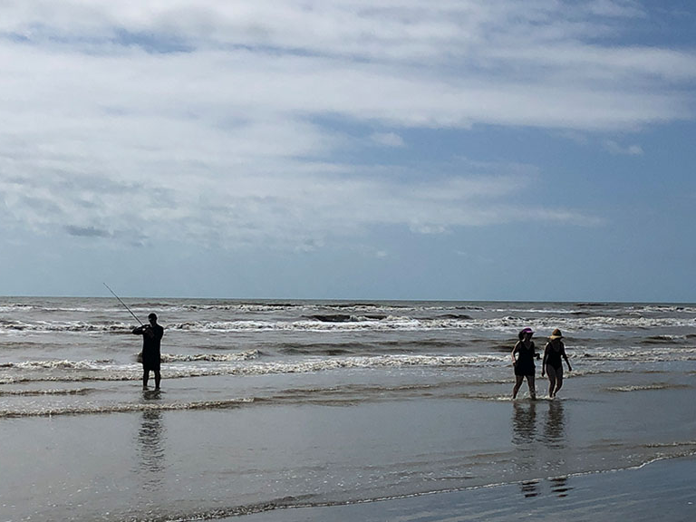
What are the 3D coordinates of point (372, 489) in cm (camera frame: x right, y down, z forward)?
(26, 242, 868)

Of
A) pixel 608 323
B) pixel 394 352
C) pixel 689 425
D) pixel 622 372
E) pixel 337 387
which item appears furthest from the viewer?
pixel 608 323

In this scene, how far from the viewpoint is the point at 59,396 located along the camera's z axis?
1548 cm

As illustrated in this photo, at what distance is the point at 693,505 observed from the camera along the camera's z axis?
8.15 m

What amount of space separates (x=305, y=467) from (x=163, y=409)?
508cm

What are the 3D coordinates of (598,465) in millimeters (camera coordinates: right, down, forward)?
(3073, 2511, 10182)

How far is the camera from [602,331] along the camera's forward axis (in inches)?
1770

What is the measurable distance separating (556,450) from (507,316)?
56.3 metres

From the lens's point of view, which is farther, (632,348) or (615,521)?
(632,348)

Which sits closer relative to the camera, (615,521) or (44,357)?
(615,521)

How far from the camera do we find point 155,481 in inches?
346

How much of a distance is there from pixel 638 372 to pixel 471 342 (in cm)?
1201

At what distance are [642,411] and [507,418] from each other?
2.89 m

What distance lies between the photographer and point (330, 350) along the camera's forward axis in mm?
28421

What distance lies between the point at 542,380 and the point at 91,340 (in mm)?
18314

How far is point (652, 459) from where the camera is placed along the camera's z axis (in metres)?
10.6

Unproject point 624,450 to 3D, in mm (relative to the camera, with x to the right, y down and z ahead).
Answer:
(3731, 2564, 11203)

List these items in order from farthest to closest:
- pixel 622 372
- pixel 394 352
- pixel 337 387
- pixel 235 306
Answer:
pixel 235 306 → pixel 394 352 → pixel 622 372 → pixel 337 387

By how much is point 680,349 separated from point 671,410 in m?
18.9

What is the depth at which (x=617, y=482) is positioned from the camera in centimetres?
916

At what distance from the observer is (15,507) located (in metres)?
7.70

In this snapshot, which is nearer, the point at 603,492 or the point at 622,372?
the point at 603,492

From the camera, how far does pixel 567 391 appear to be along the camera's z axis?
17847 mm
